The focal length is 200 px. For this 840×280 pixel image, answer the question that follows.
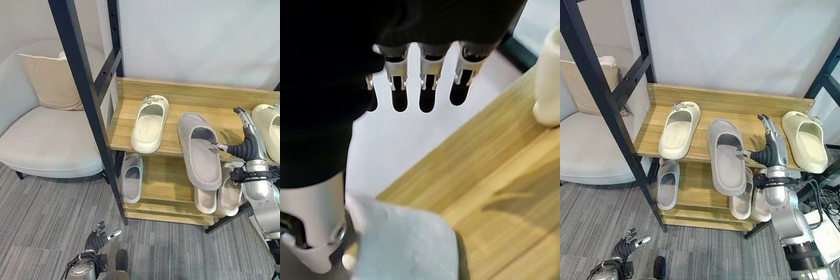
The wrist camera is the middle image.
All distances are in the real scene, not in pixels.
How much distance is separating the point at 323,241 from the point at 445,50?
114mm

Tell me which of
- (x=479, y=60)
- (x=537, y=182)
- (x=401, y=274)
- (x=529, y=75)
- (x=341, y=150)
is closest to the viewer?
(x=341, y=150)

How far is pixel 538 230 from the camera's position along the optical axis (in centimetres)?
10.4

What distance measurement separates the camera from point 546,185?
0.139m

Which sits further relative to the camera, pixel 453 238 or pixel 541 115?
pixel 541 115

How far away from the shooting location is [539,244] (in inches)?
3.73

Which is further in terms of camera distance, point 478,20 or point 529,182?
point 529,182

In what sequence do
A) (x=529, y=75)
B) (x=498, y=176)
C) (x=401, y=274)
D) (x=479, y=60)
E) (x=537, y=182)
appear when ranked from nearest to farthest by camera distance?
(x=401, y=274)
(x=479, y=60)
(x=537, y=182)
(x=498, y=176)
(x=529, y=75)

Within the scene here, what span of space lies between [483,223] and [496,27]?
0.419 feet

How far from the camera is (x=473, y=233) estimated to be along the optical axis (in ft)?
0.477

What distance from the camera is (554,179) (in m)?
0.138

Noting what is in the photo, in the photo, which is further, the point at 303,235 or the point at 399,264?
the point at 399,264

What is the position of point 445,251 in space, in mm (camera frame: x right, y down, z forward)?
(15, 68, 123)

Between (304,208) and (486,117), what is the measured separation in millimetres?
272

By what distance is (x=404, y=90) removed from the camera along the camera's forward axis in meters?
0.163

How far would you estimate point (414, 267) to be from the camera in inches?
4.27

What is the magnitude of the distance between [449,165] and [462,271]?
170 millimetres

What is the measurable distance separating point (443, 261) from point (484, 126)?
20.6cm

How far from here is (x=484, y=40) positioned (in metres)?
0.075

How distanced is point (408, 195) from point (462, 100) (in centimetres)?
15.7

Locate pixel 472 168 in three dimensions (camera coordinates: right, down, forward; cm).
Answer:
(6.9, 3.8, 27.6)

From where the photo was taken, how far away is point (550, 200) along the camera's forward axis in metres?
0.120

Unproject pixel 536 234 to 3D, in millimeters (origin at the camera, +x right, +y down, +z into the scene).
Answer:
(55, 45, 102)
